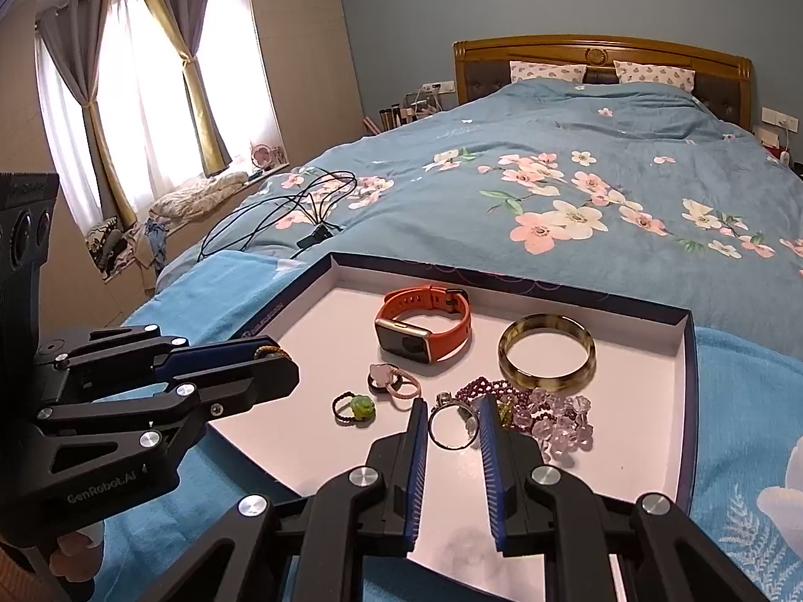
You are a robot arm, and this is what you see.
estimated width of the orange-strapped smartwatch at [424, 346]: 6.3 centimeters
